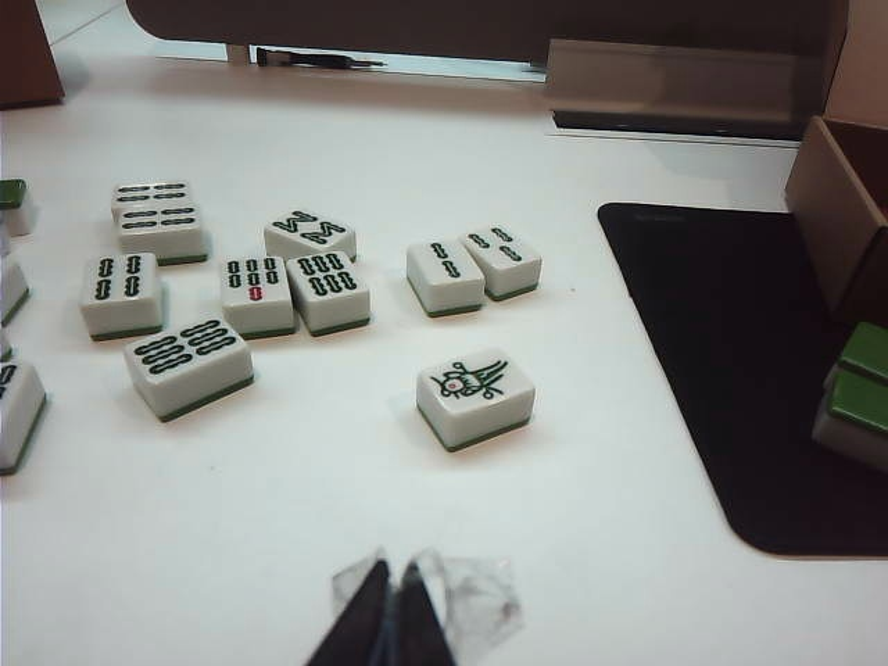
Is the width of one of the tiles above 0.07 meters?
No.

